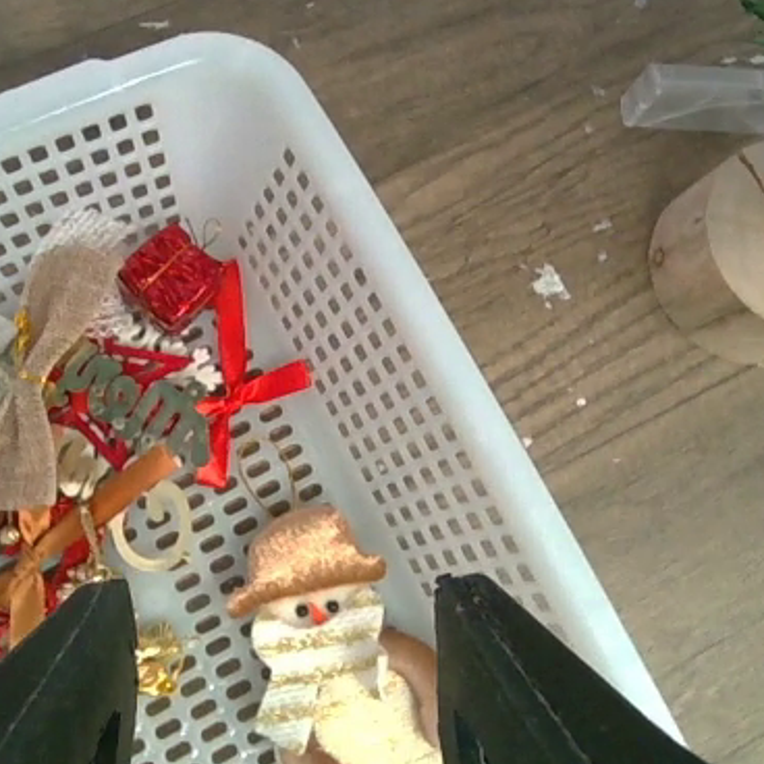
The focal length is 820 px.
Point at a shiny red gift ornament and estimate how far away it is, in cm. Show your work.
Position in the image: (173, 279)
Edge pixels: (142, 246), (203, 308)
Apparent size = sqrt((203 - 142)^2 + (308 - 246)^2) = 87 px
Actual size ≈ 3.6 cm
Distance from the camera = focal length * actual size / apparent size = 820 * 3.6 / 87 = 33.9 cm
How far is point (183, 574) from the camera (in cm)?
34.2
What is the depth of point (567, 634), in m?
0.256
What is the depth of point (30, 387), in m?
0.322
